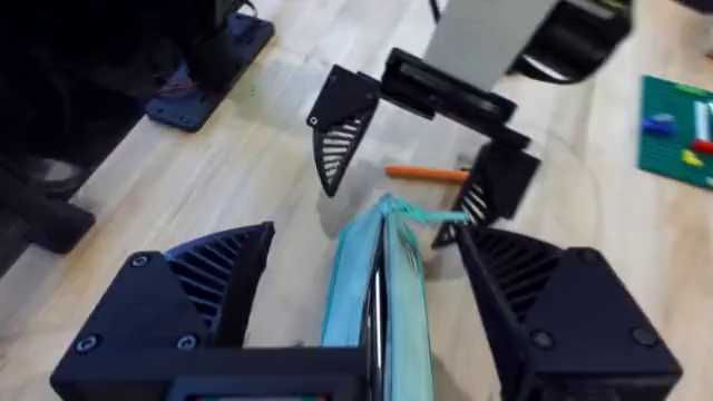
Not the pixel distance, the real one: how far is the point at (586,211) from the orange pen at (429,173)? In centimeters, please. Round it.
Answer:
17 cm.
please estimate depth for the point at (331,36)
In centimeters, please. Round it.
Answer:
55 cm.
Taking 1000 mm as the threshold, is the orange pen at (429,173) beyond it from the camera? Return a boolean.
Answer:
False
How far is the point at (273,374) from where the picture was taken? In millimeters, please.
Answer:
96 mm.
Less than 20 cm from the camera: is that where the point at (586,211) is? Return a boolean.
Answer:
False
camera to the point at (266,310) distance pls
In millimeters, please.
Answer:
368 mm.
